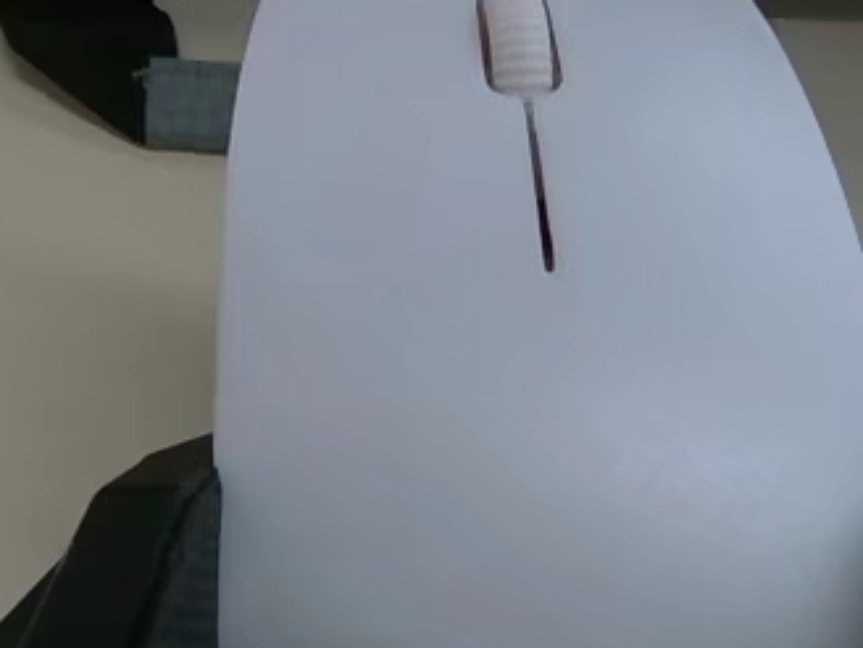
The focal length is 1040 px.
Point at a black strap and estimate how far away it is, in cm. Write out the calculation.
Location: (82, 19)
Edges: (3, 32), (173, 43)
Span in pixels = sqrt((173 - 3)^2 + (43 - 32)^2) = 170 px
Actual span ≈ 3.6 cm
Depth = focal length * actual span / span in pixels = 1040 * 3.6 / 170 = 22.0 cm
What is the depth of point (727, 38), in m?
0.107
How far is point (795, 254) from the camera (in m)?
0.091
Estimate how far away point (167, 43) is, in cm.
22.5
